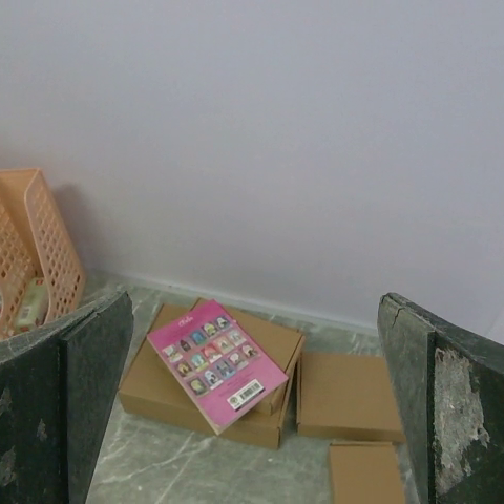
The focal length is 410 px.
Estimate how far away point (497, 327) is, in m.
0.684
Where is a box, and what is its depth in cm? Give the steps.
Pixel: (364, 475)
Endpoints: (330, 473), (399, 473)
Apparent size = 399 − 330 = 69 px
Real size ≈ 9.5 cm
Distance = focal length × real size ÷ apparent size = 410 × 9.5 ÷ 69 = 56.4 cm
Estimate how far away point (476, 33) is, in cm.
43.4
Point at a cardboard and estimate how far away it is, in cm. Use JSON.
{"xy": [150, 393], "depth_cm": 63.0}
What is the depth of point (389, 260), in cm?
67.8
